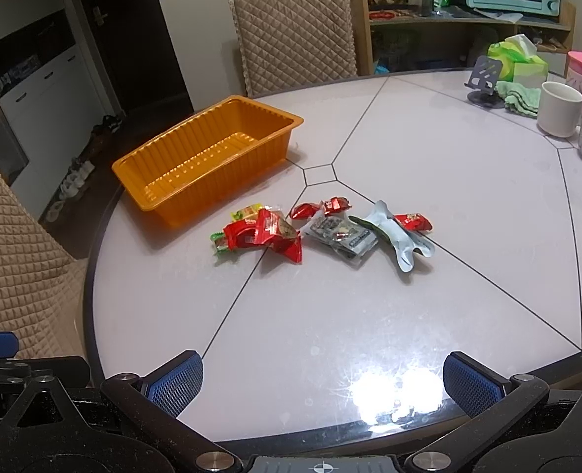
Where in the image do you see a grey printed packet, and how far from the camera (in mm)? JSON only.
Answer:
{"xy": [341, 236], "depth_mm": 421}

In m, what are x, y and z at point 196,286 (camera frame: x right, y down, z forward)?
(-0.116, 0.060, 0.441)

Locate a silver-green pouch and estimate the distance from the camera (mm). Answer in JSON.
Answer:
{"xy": [395, 236], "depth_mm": 403}

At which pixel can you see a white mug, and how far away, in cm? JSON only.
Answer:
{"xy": [561, 109], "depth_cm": 48.8}

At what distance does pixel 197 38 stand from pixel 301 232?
136.8 centimetres

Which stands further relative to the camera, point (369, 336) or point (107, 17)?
point (107, 17)

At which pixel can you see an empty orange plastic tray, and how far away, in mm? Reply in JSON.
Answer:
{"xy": [210, 151], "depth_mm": 671}

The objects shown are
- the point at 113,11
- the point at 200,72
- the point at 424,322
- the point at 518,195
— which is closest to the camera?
the point at 424,322

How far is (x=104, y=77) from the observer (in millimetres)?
2851

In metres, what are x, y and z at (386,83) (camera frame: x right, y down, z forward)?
(0.209, -0.353, 0.772)

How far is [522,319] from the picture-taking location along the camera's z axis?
321 millimetres

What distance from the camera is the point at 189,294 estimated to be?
0.43m

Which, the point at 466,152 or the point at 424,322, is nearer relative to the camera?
the point at 424,322

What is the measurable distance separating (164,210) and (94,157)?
8.636ft

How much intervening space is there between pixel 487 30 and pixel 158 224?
1427 millimetres

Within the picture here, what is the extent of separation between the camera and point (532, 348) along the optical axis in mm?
296

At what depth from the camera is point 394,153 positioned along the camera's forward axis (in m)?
0.56

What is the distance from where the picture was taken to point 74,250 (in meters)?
1.84

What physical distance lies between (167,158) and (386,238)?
0.43 m

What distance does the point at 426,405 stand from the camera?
287mm

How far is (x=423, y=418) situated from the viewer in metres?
0.28
